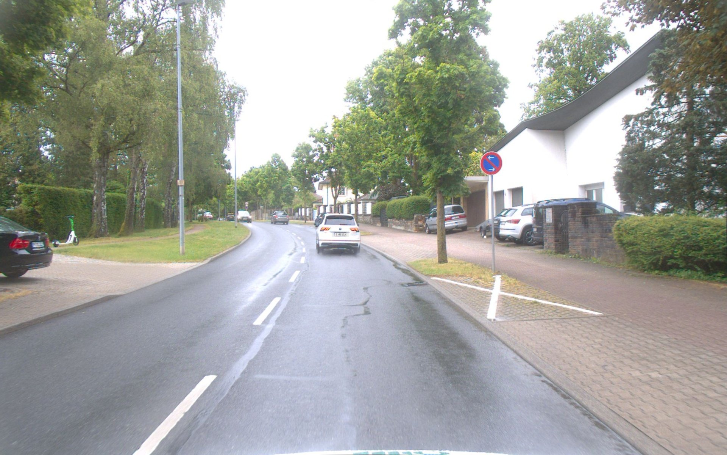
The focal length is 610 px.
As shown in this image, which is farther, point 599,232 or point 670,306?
point 599,232

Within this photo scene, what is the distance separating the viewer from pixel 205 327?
8.51 m

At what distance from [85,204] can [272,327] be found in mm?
31120

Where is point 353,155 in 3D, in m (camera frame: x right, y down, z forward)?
(-1.12, -4.70, 44.02)

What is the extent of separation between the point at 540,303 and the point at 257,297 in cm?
520

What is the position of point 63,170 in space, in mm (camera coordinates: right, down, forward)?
(-26739, -4454, 53417)

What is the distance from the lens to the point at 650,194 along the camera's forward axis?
16.6 m

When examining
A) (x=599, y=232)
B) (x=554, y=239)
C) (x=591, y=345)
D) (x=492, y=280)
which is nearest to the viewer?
(x=591, y=345)

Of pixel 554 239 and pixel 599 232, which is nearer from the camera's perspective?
pixel 599 232

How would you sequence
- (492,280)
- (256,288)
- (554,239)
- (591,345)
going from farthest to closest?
(554,239) → (492,280) → (256,288) → (591,345)

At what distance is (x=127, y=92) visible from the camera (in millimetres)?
24510

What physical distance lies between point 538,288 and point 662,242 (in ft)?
14.0

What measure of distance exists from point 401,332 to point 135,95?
2002 centimetres

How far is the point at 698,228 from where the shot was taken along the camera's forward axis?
547 inches

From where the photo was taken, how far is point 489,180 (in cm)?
3768

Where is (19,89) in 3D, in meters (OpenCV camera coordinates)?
(-6.35, -2.32, 11.10)

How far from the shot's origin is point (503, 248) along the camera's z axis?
78.9ft

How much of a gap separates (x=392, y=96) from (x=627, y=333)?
1286 centimetres

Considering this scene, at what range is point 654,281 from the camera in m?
12.8

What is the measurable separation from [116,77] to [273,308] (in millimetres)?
16909

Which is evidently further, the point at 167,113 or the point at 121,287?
the point at 167,113

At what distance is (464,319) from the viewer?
30.9 ft

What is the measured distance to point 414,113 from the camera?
1878 centimetres
